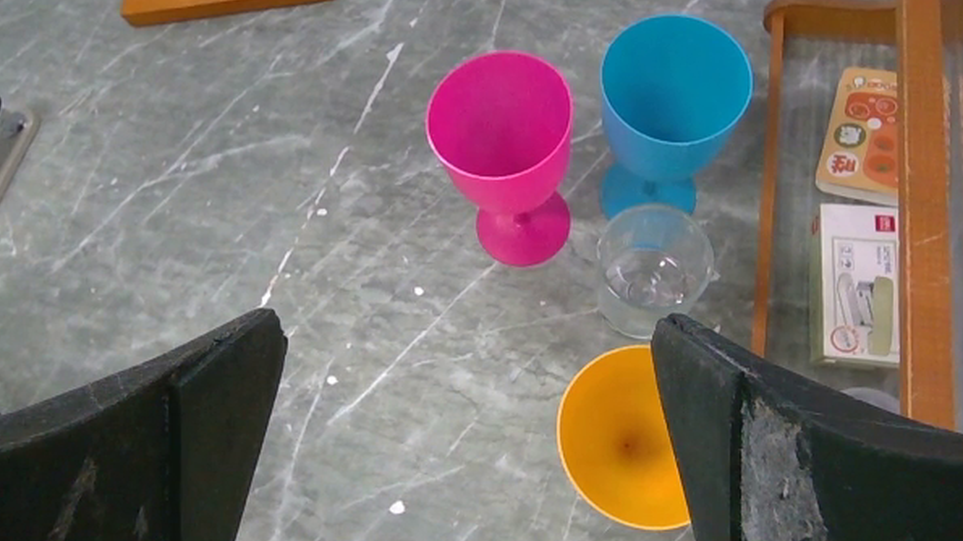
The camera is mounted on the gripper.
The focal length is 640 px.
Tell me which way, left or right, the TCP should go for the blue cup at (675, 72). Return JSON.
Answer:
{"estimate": "right"}
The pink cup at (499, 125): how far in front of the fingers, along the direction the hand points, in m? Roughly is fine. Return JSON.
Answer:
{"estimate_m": 0.24}
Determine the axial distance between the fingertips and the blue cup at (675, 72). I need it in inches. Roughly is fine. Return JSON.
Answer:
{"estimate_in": 10}
